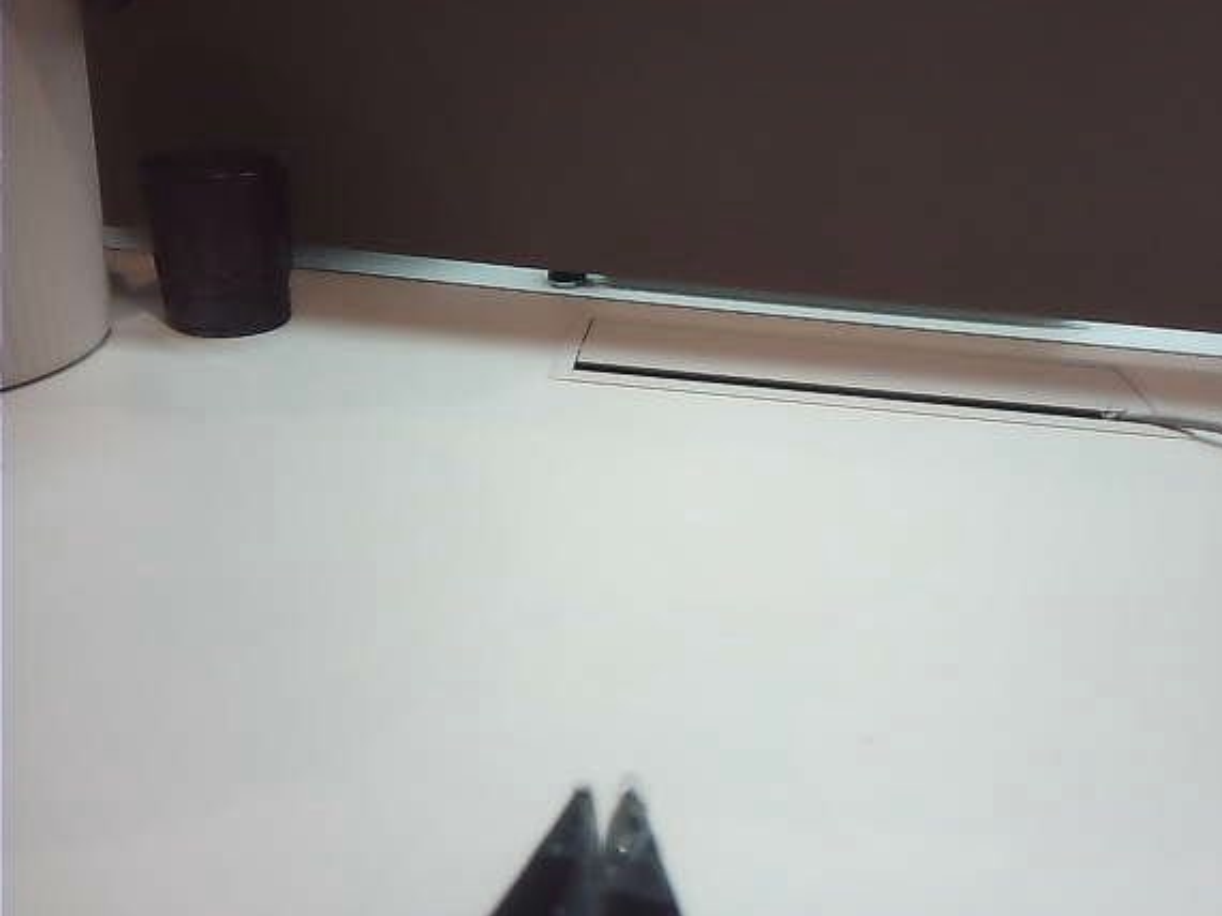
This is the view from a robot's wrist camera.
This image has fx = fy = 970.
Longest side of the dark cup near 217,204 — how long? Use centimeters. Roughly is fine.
I'd say 11cm.
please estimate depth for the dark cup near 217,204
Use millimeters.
It's 568mm away.
